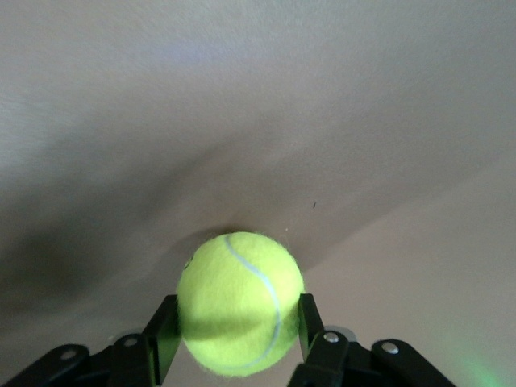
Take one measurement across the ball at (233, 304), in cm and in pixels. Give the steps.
Physical size ~ 5.7 cm
Opposite edges: (178, 304), (297, 304)
Apparent size = 297 - 178 = 119 px
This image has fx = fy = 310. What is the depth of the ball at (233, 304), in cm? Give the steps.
Distance = focal length * physical size / apparent size = 310 * 5.7 / 119 = 14.8 cm
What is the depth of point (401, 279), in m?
0.239
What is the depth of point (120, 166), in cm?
16.7
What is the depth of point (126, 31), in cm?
14.3
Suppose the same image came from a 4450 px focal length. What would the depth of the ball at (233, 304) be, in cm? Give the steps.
Distance = focal length * physical size / apparent size = 4450 * 5.7 / 119 = 213.2 cm
